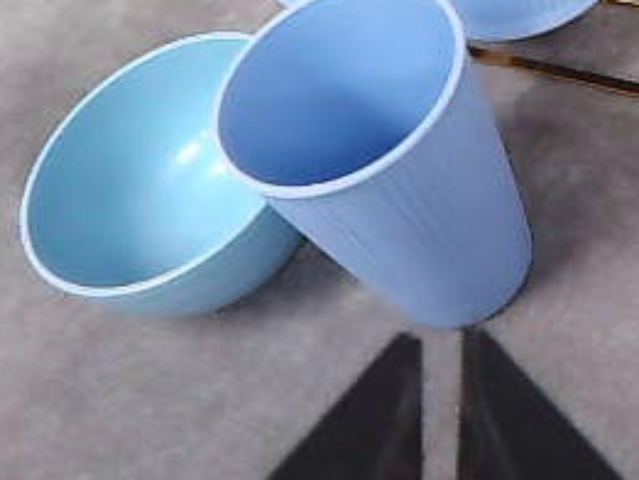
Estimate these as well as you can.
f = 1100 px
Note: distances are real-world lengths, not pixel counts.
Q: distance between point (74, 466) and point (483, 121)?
0.213 metres

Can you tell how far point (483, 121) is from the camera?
0.326 metres

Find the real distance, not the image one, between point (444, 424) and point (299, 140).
0.105 metres

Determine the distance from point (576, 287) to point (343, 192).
0.112 metres

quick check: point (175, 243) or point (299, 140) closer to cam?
Point (299, 140)

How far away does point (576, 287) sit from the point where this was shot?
0.375 metres

